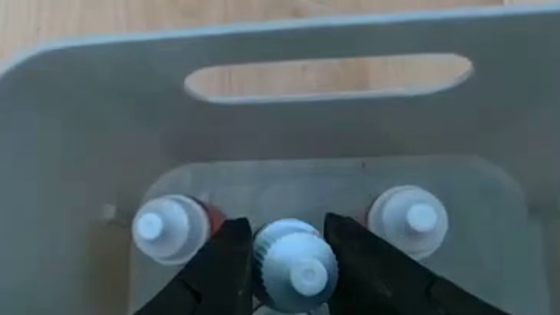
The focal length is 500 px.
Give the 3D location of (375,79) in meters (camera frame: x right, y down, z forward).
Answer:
(0.031, -0.026, 0.167)

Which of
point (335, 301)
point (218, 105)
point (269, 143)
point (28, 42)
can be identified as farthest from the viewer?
point (28, 42)

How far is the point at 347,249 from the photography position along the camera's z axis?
89 millimetres

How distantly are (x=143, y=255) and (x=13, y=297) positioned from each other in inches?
2.27

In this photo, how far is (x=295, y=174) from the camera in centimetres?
15.5

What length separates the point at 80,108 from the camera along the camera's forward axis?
0.106 m

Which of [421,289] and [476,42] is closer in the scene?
[421,289]

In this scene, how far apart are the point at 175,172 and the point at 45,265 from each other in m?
0.054

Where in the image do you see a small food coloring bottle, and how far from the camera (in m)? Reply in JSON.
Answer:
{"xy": [296, 275], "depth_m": 0.085}

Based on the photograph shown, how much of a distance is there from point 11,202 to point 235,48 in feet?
0.181

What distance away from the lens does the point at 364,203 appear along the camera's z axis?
15.5 centimetres

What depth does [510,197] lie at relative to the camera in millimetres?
152

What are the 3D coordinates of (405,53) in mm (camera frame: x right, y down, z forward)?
(24, -20, 96)

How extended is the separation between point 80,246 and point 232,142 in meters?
0.049

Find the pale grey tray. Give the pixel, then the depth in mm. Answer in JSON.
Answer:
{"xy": [49, 125], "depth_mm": 102}

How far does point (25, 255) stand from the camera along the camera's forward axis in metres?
0.102

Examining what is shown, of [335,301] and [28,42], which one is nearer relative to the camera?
[335,301]

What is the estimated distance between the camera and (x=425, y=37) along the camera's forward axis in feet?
0.299

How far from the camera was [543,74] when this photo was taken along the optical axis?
107 millimetres
